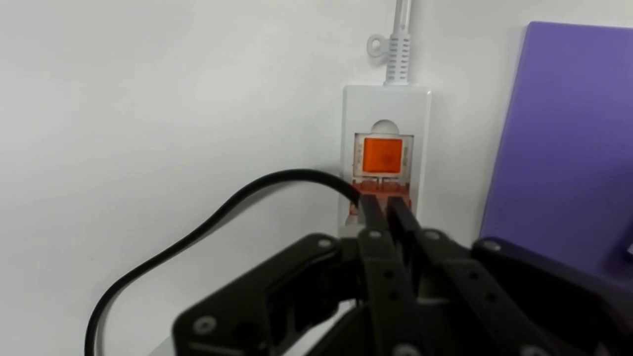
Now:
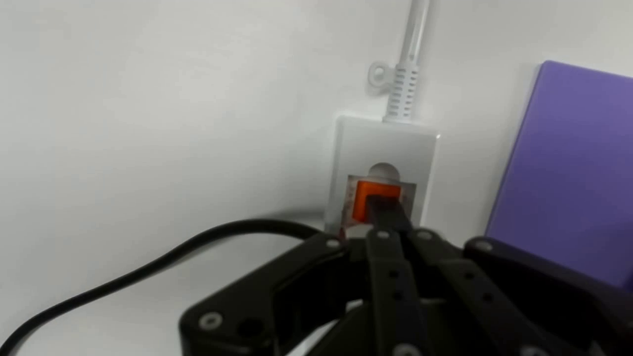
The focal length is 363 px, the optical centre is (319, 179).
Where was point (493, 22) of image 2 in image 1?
out of view
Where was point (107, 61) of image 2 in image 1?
[155, 67]
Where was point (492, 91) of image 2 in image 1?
[484, 53]
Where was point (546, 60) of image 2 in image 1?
[531, 21]
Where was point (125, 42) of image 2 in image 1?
[168, 49]
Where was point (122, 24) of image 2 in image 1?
[165, 35]
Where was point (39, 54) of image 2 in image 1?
[104, 67]
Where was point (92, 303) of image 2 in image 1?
[161, 268]
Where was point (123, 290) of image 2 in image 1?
[184, 255]
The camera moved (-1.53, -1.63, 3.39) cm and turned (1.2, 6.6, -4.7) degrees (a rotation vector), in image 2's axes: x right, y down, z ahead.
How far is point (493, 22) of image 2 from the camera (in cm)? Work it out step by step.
Match in image 1: out of view, so can't triangulate
Depth ≈ 19.4 cm
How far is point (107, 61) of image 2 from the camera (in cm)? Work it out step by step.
Match in image 1: (155, 67)
Lens distortion: small
Without the rotation = (155, 67) rotated by (-1.2, -6.6, 4.7) degrees = (113, 53)
Disparity in y = 53 - 61 = -8 px, too small to triangulate
Depth ≈ 20.5 cm
